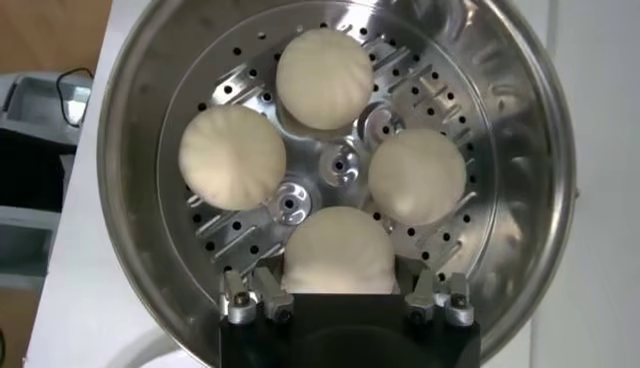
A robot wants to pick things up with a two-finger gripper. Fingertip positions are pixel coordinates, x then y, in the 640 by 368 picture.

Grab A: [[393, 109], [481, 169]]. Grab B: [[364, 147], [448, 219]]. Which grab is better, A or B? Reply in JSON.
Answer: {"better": "B", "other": "slips"}

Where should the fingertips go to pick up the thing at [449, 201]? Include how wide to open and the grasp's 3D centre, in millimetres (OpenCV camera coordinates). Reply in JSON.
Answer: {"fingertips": [[394, 124], [430, 232]], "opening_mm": 90, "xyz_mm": [71, -8, 264]}

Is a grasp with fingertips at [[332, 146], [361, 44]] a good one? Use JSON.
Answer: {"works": true}

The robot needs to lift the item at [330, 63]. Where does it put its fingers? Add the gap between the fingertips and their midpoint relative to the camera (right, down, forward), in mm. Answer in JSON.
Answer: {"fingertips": [[268, 68], [376, 101]], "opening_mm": 90, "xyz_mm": [0, -82, 266]}

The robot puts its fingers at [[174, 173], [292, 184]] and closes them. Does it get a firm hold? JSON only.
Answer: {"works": false, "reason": "blocked"}

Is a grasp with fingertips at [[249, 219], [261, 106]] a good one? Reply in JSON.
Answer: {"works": true}

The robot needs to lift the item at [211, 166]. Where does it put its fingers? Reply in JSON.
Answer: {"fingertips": [[214, 216], [259, 107]]}

